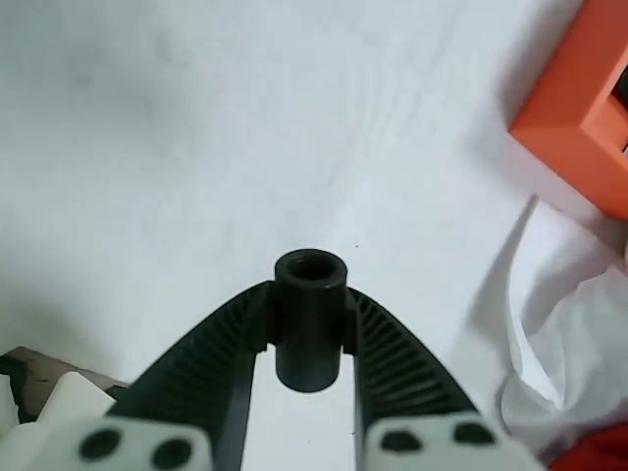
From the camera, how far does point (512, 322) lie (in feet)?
0.83

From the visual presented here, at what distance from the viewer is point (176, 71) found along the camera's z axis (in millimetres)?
199

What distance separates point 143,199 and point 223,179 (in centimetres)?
3.7

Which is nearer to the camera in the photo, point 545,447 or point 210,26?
point 210,26

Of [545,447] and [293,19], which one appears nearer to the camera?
[293,19]

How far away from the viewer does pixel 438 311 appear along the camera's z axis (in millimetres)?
261

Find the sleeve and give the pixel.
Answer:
(310,280)

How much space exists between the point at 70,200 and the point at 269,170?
3.51 inches

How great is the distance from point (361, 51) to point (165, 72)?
0.10 metres

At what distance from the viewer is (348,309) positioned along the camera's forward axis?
4.98 inches

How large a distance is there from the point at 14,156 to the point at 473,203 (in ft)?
0.75

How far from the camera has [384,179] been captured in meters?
0.24

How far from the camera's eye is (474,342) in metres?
0.27

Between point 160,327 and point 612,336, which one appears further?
point 612,336

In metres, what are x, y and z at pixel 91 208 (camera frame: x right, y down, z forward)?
(-0.103, -0.012, 0.198)

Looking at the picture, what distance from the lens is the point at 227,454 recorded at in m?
0.08

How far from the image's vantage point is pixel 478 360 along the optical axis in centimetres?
27.5

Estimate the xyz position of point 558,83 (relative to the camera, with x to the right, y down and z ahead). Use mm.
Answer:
(126, -81, 238)
